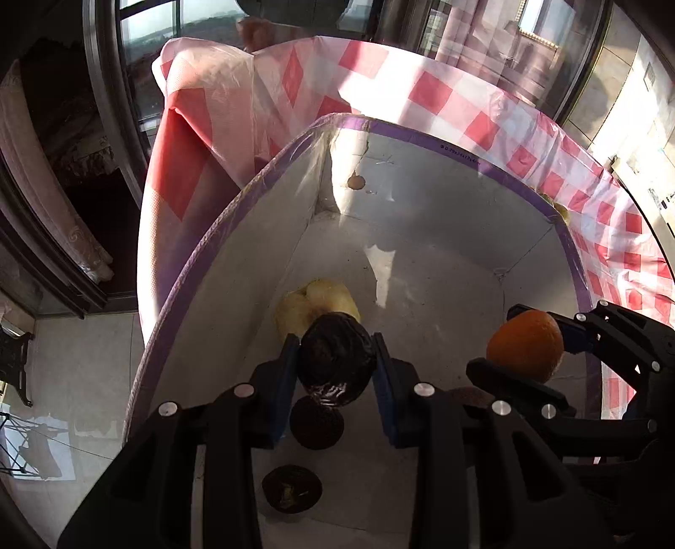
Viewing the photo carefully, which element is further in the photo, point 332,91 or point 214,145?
point 332,91

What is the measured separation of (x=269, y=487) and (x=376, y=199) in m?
0.27

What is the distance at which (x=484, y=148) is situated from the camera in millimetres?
355

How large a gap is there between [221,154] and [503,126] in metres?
0.44

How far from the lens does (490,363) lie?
100mm

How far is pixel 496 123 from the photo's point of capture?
31.6cm

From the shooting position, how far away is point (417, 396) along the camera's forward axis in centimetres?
7.3

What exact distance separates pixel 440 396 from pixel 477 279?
0.774 ft

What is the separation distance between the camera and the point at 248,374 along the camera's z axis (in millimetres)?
188

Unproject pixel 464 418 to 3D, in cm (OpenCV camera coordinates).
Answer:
(4.0, 4.4, 6.6)

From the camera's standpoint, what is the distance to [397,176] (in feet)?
0.75

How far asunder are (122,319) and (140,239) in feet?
3.75

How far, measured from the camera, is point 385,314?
23.2 centimetres

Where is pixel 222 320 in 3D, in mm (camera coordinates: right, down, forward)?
(-68, 25, 143)

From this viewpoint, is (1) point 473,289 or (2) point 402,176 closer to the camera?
(2) point 402,176

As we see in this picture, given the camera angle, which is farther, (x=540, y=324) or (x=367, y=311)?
(x=367, y=311)

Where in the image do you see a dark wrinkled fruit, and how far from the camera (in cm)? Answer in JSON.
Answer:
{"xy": [336, 363], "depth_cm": 10.2}

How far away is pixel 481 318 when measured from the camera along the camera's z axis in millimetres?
243
